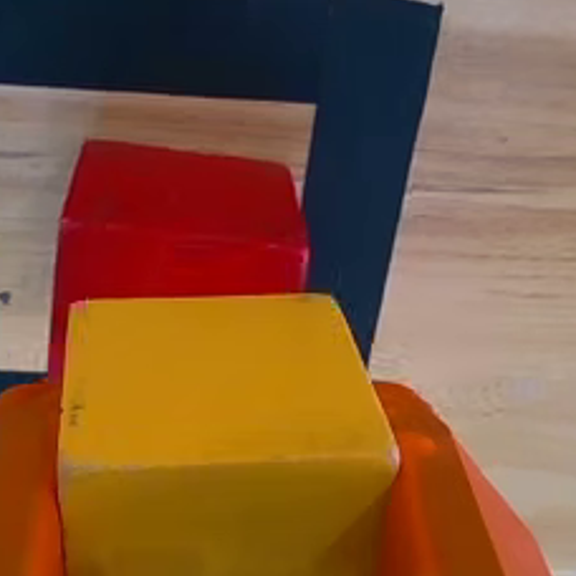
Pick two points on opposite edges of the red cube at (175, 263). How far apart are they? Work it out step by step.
Physical span ~ 3.8 cm
Edge pixels: (57, 256), (307, 271)
Apparent span = sqrt((307 - 57)**2 + (271 - 256)**2) = 250 px
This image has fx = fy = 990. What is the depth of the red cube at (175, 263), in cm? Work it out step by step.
Distance = focal length * physical span / apparent span = 990 * 3.8 / 250 = 15.0 cm
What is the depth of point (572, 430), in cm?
22.2
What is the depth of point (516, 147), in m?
0.189
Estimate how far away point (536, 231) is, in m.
0.198
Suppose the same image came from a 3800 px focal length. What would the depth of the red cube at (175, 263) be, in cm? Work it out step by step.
Distance = focal length * physical span / apparent span = 3800 * 3.8 / 250 = 57.8 cm
